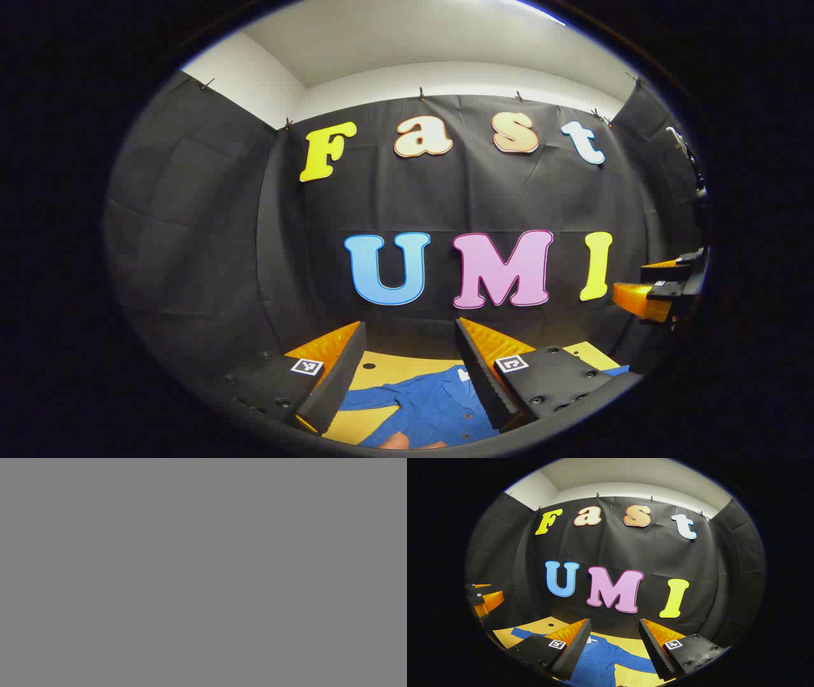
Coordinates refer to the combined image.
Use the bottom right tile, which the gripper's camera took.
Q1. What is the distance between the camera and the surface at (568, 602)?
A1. 770 mm

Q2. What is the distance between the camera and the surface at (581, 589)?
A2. 736 mm

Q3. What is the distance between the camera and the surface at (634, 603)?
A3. 638 mm

